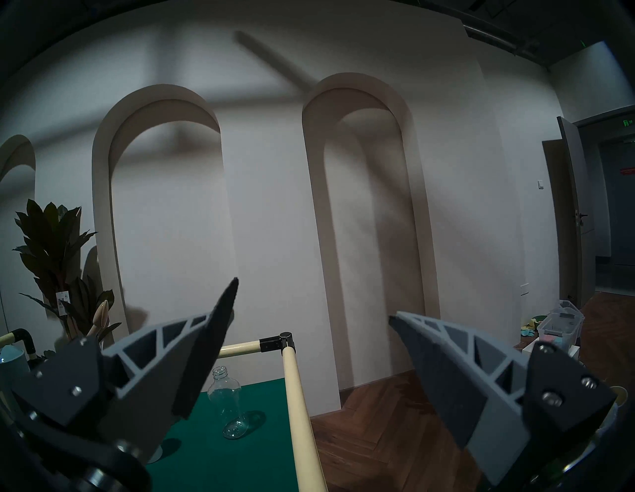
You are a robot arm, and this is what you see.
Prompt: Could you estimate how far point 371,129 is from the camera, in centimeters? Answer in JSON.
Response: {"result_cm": 174.5}

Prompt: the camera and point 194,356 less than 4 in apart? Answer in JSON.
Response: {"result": true}

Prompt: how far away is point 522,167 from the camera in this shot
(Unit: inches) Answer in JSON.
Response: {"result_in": 81.8}

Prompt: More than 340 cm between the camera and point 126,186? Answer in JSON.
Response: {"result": false}

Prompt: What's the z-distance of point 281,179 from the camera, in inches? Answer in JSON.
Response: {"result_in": 56.2}

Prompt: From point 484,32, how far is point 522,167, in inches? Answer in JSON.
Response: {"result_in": 62.9}

